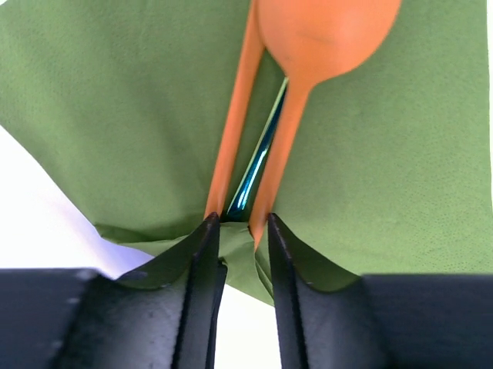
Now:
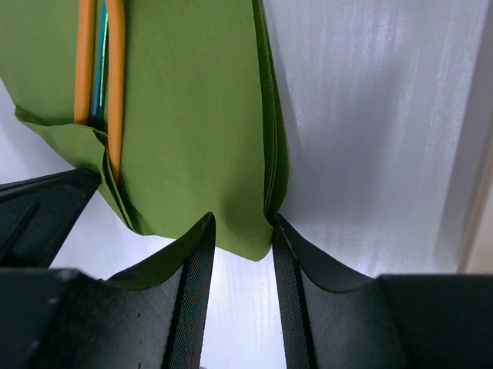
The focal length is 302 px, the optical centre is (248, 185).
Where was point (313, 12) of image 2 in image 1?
out of view
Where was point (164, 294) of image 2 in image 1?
on the gripper
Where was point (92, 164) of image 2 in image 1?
[225, 258]
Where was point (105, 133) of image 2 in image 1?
[246, 222]
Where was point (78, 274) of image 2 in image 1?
on the gripper
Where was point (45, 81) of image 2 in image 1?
[143, 184]
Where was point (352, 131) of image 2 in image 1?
out of view
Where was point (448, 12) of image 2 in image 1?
out of view
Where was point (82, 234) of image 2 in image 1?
hidden
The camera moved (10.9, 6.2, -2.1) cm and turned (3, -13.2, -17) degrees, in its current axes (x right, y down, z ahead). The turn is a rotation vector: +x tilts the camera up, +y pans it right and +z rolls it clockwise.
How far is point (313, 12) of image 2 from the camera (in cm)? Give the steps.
Match in image 1: out of view, so can't triangulate
Estimated depth ≈ 10.3 cm
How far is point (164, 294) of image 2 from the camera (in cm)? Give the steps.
Match in image 1: it moves with the camera, so can't triangulate
Estimated depth ≈ 5.7 cm
